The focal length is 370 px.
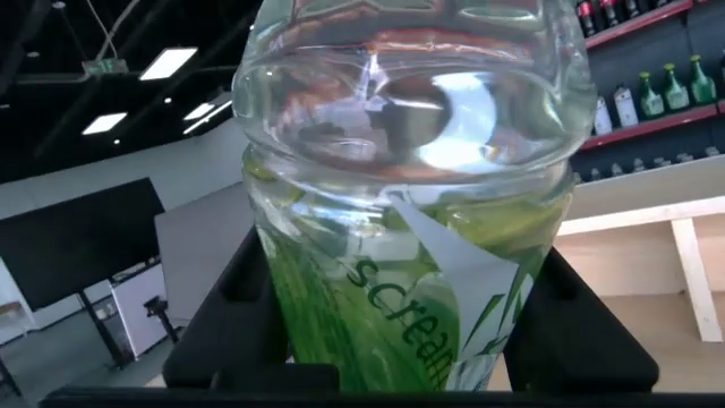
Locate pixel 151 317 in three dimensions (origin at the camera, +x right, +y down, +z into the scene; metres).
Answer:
(-0.635, 0.336, 1.105)

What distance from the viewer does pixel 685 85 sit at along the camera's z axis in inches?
56.16

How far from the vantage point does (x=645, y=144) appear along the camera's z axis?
1604mm

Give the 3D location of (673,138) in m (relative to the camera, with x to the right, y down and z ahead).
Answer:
(1.305, -0.283, 1.546)

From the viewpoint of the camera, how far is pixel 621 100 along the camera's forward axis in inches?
60.79

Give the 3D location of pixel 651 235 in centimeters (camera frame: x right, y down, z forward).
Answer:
(36.2, 3.6, 46.1)

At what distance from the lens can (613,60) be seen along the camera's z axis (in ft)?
5.33

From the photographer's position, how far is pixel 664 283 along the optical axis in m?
0.48

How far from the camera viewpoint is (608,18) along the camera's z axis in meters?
1.45

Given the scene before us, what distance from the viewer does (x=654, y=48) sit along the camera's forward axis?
1.53 m

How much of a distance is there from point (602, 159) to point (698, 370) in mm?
1601

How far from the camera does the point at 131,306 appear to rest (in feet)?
3.45

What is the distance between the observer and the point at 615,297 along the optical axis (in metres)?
0.51

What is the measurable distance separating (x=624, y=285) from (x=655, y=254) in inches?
2.36
